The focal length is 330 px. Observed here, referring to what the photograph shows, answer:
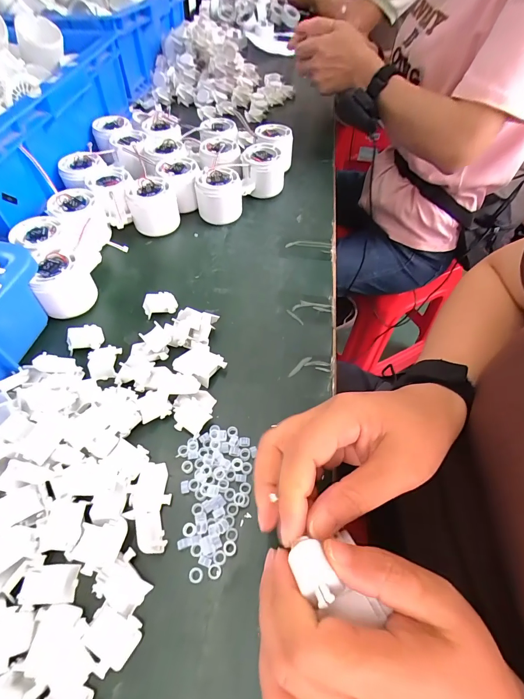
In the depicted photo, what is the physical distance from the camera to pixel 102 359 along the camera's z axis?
0.317 meters

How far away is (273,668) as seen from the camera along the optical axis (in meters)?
0.149

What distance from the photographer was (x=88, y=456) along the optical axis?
0.259m

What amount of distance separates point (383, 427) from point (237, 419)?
0.443ft

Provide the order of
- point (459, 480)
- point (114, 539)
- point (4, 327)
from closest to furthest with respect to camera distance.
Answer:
point (114, 539) → point (459, 480) → point (4, 327)

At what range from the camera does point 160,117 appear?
50.8cm

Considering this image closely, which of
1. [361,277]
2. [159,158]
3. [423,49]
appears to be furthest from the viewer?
[361,277]

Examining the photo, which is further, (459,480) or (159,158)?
(159,158)

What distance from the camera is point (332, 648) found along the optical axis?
140 millimetres

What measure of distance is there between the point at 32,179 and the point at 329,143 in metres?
0.629

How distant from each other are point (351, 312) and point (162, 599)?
0.939 metres

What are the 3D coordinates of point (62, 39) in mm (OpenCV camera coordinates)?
(-296, -458, 493)

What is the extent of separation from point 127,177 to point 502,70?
18.88 inches

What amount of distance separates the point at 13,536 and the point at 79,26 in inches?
28.08

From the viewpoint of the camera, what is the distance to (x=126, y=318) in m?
0.359

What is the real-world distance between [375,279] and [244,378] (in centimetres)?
51.8

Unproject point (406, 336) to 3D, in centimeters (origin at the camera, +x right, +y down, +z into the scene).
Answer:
(55.0, -4.8, 127.4)

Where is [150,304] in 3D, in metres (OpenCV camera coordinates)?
(-0.118, -0.048, 0.353)

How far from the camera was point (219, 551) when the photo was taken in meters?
0.232

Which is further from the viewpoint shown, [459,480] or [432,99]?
[432,99]

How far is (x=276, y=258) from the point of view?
0.407 meters

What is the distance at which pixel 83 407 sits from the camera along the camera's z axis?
275mm

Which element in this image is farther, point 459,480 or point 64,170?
point 64,170
